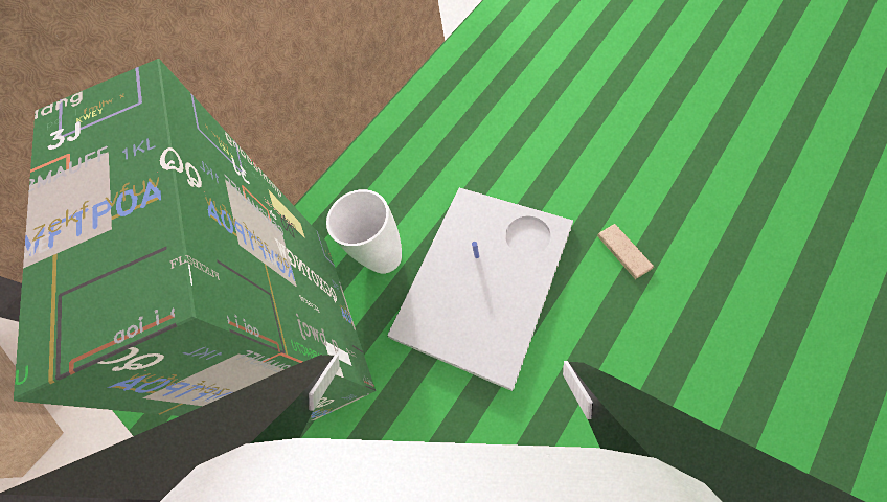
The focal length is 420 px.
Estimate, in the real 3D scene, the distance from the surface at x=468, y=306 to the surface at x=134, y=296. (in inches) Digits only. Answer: 10.0
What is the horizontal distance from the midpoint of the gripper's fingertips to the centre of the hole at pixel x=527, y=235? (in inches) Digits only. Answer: 6.5
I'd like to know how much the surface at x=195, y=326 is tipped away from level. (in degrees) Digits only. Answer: 90
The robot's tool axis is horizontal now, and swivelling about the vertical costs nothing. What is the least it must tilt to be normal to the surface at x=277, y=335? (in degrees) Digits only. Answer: 0
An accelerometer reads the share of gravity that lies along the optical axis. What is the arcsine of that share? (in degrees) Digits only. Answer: 63
